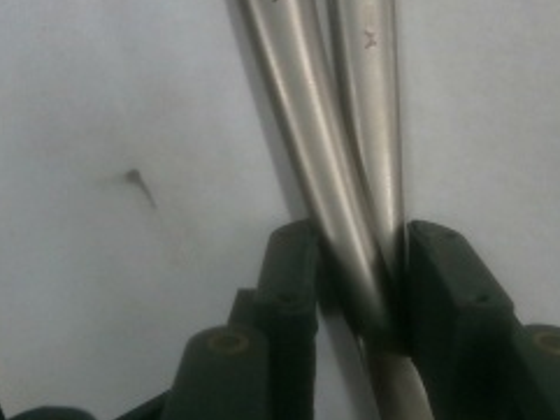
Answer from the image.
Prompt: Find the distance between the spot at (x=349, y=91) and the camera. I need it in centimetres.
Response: I'd say 9.5 cm.

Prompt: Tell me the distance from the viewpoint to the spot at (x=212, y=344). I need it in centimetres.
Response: The depth is 6.6 cm.

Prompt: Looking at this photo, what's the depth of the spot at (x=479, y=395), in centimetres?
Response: Around 6.9 cm.

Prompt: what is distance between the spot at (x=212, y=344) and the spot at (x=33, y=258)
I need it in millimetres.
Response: Close to 63 mm.

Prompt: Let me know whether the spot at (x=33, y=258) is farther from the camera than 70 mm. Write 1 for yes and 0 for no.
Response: 1

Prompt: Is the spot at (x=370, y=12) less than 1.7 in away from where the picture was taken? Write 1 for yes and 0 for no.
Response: 0

